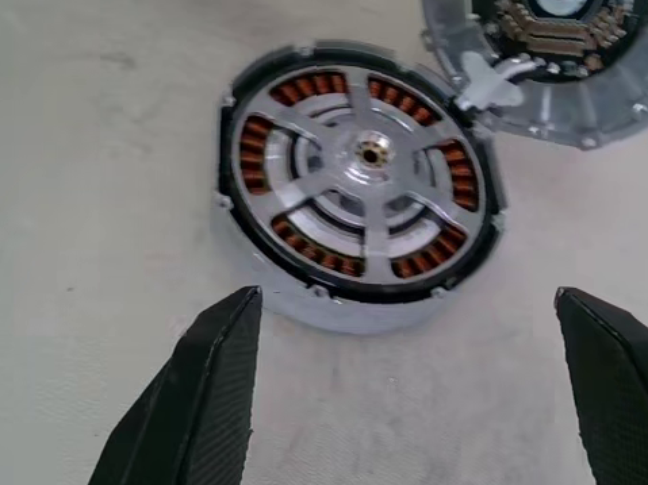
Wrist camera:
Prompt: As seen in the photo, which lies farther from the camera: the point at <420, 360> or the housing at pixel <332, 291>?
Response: the point at <420, 360>

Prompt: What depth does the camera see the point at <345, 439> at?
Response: 14.5 cm

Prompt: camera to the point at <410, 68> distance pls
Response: 17.5 cm

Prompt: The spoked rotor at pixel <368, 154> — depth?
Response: 15.6 cm

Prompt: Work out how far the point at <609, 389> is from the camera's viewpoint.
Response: 8.1 cm

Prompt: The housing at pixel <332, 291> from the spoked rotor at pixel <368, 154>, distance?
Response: 4.4 cm

